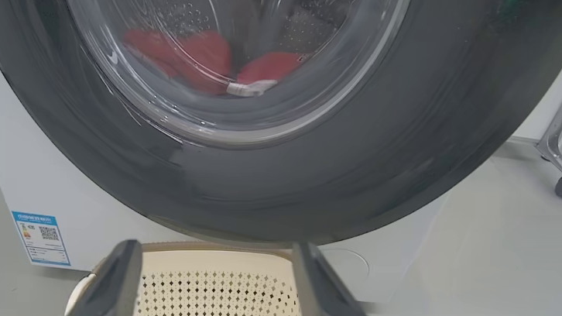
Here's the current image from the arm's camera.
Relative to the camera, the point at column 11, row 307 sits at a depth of 50.0 centimetres.
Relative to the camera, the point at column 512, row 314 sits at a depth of 67.6 centimetres.
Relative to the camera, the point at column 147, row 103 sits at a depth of 39.9 centimetres.
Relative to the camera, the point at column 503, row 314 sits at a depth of 67.2 centimetres.
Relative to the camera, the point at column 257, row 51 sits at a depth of 46.1 centimetres.
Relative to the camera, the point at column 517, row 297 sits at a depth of 71.7 centimetres.
